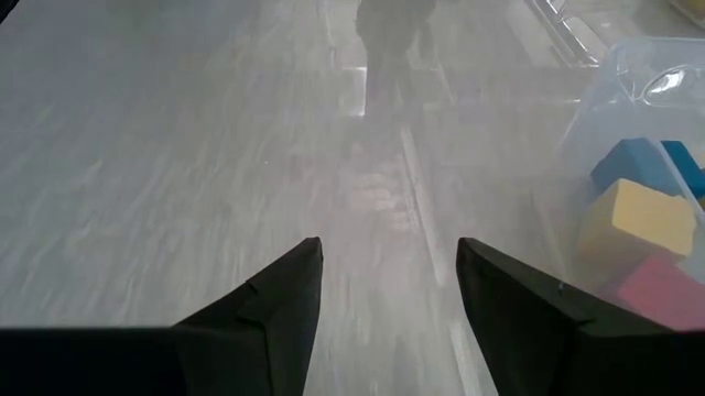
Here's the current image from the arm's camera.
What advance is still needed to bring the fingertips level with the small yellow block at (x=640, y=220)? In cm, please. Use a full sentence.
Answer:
Along the tool axis, the small yellow block at (x=640, y=220) sits beyond the tool tip by 4.2 cm.
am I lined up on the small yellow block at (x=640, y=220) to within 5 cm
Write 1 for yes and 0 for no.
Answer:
0
